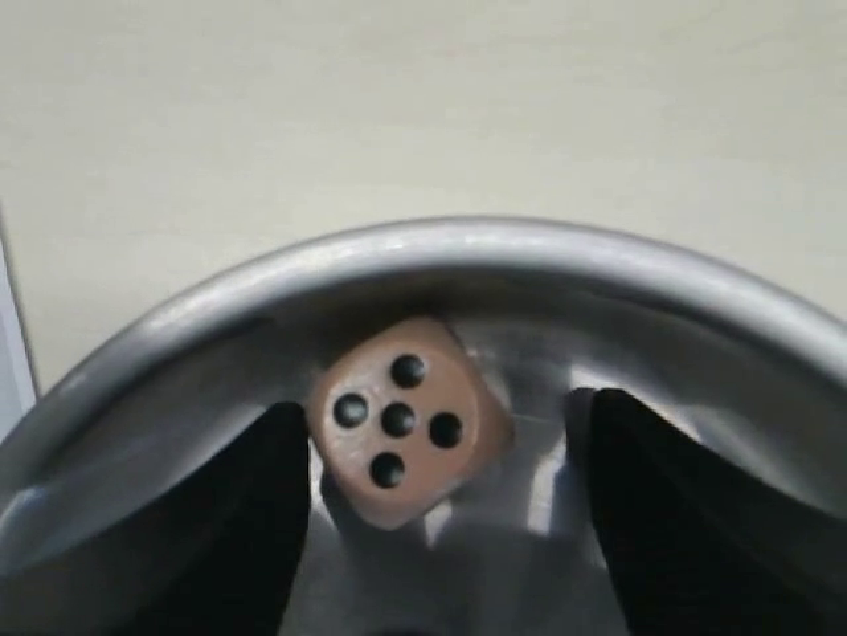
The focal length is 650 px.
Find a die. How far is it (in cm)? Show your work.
Position in the image: (406, 420)
Edge pixels: (331, 472), (475, 369)
Span in pixels = √((475 − 331)² + (472 − 369)²) = 177 px
True span ≈ 2.9 cm
Depth = focal length × true span / span in pixels = 650 × 2.9 / 177 = 10.6 cm
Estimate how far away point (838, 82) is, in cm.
13.9
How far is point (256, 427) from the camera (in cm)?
10.3
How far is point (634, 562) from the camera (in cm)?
9.9
